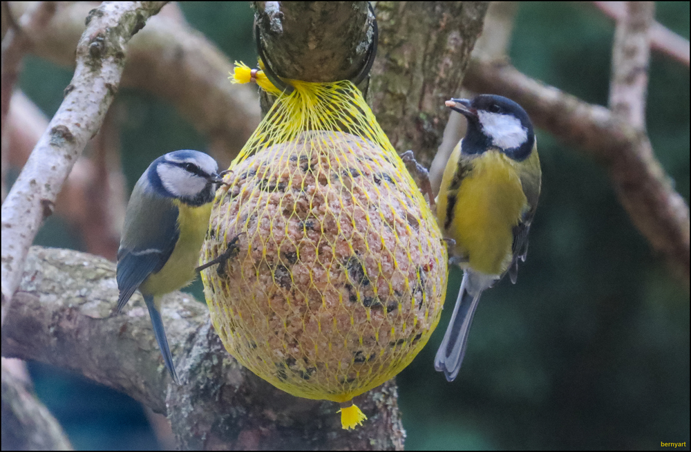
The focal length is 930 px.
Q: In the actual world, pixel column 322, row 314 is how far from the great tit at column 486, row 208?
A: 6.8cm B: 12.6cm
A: B
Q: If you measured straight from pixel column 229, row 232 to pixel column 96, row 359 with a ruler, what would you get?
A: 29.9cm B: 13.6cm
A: B
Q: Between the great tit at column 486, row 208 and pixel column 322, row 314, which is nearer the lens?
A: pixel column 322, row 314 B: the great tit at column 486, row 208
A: A
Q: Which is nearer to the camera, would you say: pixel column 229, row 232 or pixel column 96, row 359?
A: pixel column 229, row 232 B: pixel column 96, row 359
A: A
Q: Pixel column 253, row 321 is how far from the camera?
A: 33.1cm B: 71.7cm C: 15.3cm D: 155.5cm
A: A
